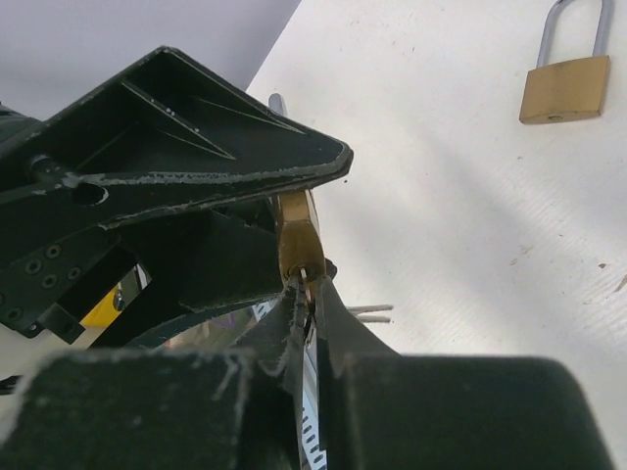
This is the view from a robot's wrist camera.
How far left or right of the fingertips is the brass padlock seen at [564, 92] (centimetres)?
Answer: 19.9 cm right
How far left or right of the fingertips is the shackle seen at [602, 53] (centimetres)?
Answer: 22.8 cm right
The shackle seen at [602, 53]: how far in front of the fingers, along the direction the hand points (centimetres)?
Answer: 22.1 cm
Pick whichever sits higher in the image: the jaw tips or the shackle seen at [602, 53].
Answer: the shackle seen at [602, 53]
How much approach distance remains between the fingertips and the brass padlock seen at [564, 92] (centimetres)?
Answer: 19.8 cm
